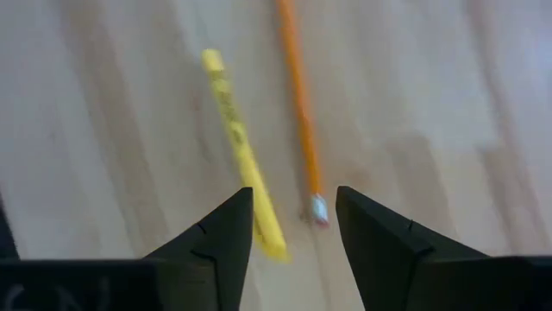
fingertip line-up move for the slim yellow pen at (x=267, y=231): left: 0.6 in, down: 1.9 in
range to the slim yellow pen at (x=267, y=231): 6.7 in
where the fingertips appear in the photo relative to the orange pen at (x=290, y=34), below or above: below
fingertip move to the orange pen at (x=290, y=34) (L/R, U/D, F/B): left: 0.1 in, up: 2.5 in, forward: 3.6 in
